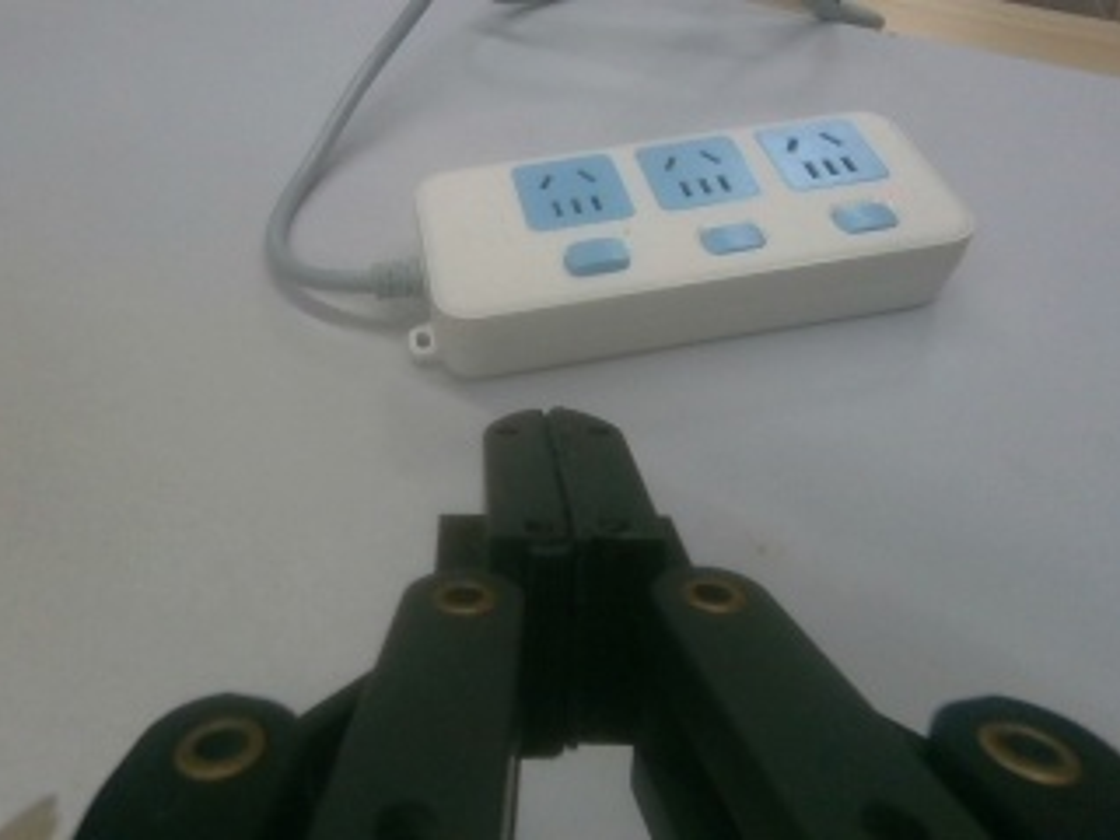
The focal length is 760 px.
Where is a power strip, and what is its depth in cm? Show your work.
Pixel: (624, 250)
Endpoints: (429, 279), (955, 201)
Apparent size = sqrt((955 - 429)^2 + (279 - 201)^2) = 532 px
True size: about 16.4 cm
Depth = focal length * true size / apparent size = 760 * 16.4 / 532 = 23.4 cm
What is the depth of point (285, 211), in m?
0.29
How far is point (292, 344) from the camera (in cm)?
25.5
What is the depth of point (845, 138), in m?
0.26
